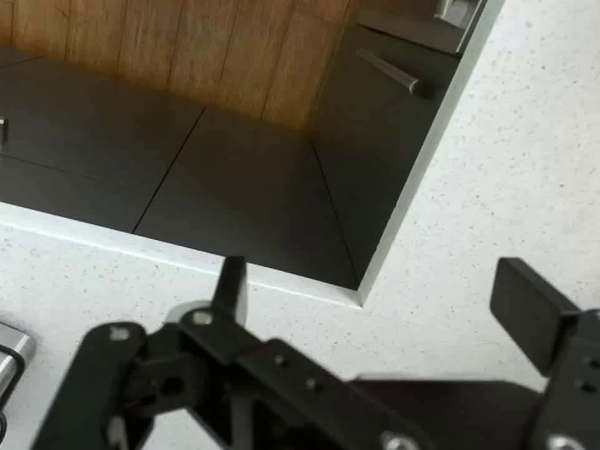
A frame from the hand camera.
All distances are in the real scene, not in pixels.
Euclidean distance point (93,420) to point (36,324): 485 mm
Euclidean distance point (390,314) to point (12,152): 533 mm
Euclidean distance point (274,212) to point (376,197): 183 mm
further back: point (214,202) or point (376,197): point (214,202)
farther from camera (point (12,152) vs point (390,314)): point (12,152)
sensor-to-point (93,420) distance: 82 mm
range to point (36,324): 490 mm
